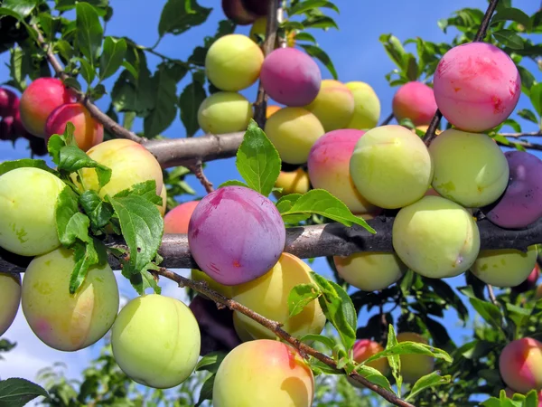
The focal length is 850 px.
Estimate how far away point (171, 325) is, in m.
0.353
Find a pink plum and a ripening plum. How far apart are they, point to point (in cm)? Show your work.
Pink plum: pixel (236, 235), depth ≈ 35.2 cm
Ripening plum: pixel (66, 307), depth ≈ 35.2 cm
Gap in the image plane ≈ 7.6 cm
Depth gap = 35.2 − 35.2 = 0.0 cm
Distance = √(gap in the image plane² + depth gap²) = √(7.6² + 0.0²) = 7.6 cm
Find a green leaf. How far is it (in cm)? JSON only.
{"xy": [324, 208], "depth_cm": 37.0}
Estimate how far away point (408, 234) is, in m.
0.395
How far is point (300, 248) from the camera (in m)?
0.397
